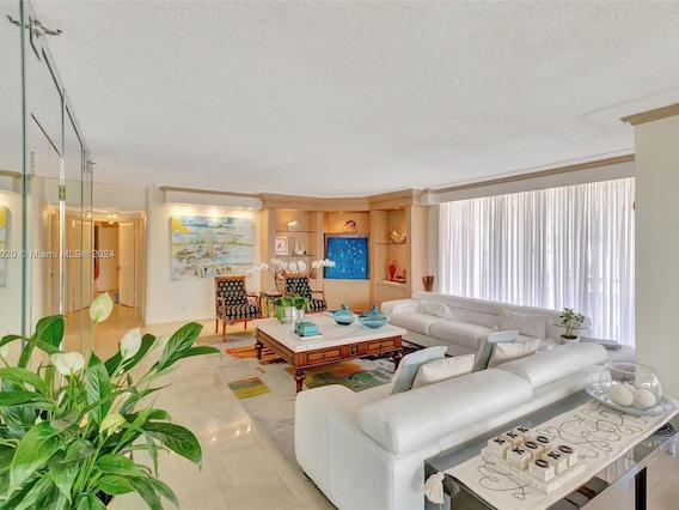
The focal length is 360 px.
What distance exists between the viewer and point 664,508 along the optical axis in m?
1.91

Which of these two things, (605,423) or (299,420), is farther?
(299,420)

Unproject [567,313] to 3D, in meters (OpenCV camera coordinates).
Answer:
(2.58, 0.66, 4.00)

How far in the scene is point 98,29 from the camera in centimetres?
177

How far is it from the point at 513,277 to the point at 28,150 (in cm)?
562

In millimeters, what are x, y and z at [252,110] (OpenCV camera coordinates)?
(-668, -1112, 2756)

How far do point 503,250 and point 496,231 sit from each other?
0.34 meters

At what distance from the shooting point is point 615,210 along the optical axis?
4243 millimetres

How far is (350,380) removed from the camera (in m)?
3.95

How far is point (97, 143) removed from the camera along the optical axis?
365cm

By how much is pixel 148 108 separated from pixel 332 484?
114 inches

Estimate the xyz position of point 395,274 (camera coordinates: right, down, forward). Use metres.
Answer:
(1.21, 0.43, 7.73)

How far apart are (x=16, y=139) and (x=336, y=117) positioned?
203cm

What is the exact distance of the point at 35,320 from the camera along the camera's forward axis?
5.55 feet

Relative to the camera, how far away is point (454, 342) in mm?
4561

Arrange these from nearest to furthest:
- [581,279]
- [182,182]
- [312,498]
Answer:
[312,498]
[581,279]
[182,182]

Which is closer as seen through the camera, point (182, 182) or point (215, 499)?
point (215, 499)

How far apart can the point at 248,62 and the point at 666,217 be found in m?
3.12

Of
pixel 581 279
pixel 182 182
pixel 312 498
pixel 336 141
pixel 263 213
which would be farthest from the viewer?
pixel 263 213

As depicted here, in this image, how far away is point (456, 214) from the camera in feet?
20.9

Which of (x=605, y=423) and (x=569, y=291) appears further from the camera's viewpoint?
(x=569, y=291)

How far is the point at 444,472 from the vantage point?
1.47 meters

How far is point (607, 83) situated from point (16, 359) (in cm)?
351
